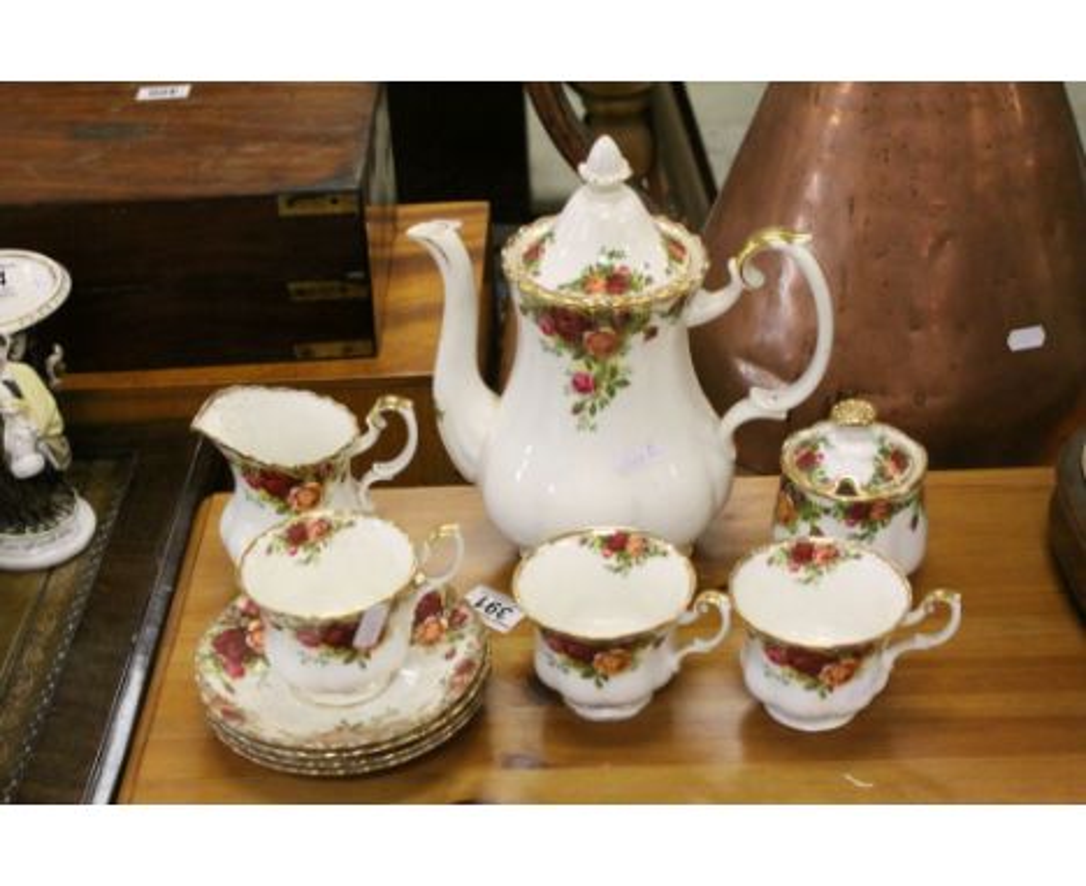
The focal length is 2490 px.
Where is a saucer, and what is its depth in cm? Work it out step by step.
Pixel: (342, 727)
Endpoints: (200, 696), (486, 673)
Size in the image = √((486 − 200)² + (696 − 673)²) = 287 px
Physical size ≈ 13.8 cm
Depth = focal length × physical size / size in the image = 2490 × 13.8 / 287 = 119.7 cm
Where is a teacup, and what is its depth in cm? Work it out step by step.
Pixel: (827, 627)
Endpoints: (743, 648), (959, 597)
Size in the image = √((959 − 743)² + (648 − 597)²) = 222 px
Physical size ≈ 10.8 cm
Depth = focal length × physical size / size in the image = 2490 × 10.8 / 222 = 121.1 cm
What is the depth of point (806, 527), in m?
1.263
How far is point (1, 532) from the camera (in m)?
1.323
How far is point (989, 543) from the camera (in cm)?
132.7
